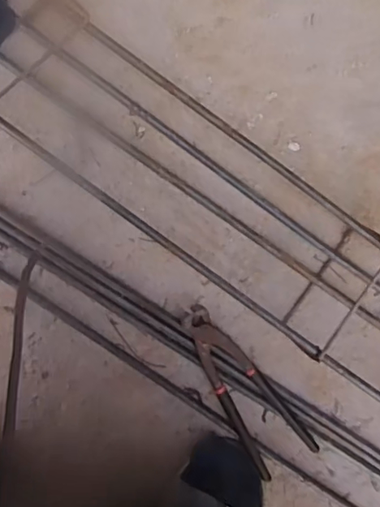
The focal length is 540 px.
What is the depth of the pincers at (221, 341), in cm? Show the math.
Endpoints: (193, 306), (317, 452)
True size ≈ 21.4 cm
Size in pixels = √((317 − 193)² + (452 − 306)²) = 192 px
Distance = focal length × true size / size in pixels = 540 × 21.4 / 192 = 60.2 cm
